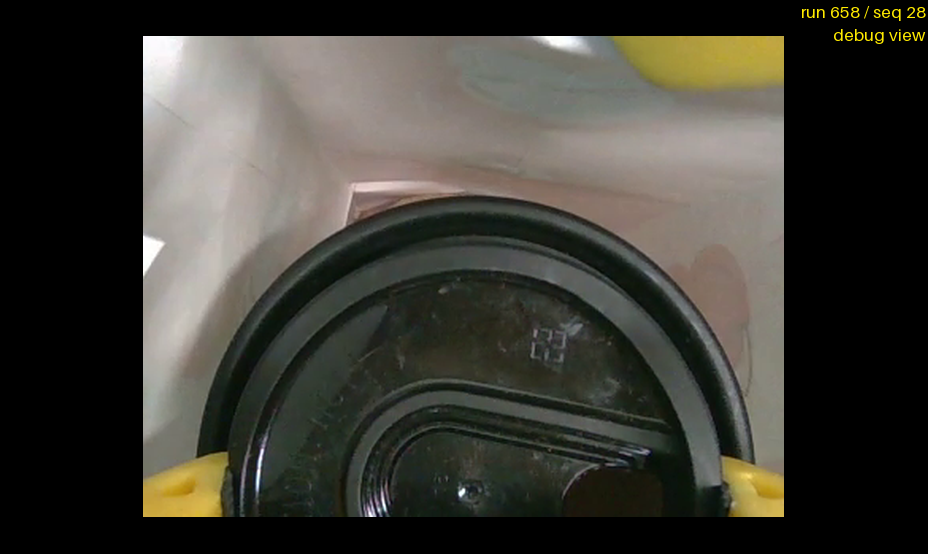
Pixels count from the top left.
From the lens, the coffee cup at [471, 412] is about nine centimetres away.
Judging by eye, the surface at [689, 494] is eight centimetres from the camera.
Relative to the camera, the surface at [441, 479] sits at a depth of eight centimetres.
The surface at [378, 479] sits eight centimetres from the camera.
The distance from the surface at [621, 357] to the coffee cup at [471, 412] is two centimetres.
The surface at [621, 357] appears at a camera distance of nine centimetres.
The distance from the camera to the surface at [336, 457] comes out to eight centimetres.
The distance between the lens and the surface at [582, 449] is eight centimetres.
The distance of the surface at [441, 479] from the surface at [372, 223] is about four centimetres.
